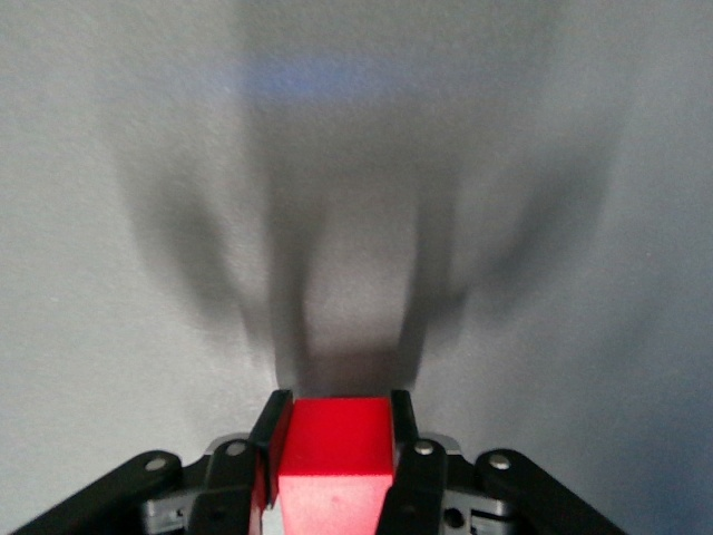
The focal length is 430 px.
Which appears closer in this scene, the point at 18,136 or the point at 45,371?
the point at 18,136

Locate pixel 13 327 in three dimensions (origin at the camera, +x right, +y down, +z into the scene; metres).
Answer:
(-0.111, 0.019, 0.138)

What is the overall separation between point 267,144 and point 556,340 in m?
0.125

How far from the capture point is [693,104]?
0.125 metres

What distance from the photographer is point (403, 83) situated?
115 millimetres

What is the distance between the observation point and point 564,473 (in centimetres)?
20.2

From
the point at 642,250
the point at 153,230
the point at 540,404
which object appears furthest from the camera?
the point at 540,404

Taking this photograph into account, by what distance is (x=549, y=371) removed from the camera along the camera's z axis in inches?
6.69

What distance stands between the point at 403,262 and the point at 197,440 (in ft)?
0.355

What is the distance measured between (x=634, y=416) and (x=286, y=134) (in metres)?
0.187

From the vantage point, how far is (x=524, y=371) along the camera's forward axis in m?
0.169

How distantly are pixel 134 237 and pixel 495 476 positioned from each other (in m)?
0.118

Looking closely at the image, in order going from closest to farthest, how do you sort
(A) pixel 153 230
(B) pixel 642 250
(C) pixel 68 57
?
1. (C) pixel 68 57
2. (A) pixel 153 230
3. (B) pixel 642 250

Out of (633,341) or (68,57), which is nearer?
(68,57)

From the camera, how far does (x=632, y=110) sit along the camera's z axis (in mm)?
124

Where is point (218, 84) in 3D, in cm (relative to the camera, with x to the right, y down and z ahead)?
(-3.6, -4.8, 11.1)

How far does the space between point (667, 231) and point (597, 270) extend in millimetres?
26

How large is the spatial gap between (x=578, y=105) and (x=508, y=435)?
0.134 metres

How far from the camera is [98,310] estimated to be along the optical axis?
0.452 feet

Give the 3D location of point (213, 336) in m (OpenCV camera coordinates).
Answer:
(-0.050, 0.023, 0.146)

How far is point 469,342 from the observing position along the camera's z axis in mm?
159

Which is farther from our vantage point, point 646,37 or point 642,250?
point 642,250

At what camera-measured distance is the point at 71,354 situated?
0.144m
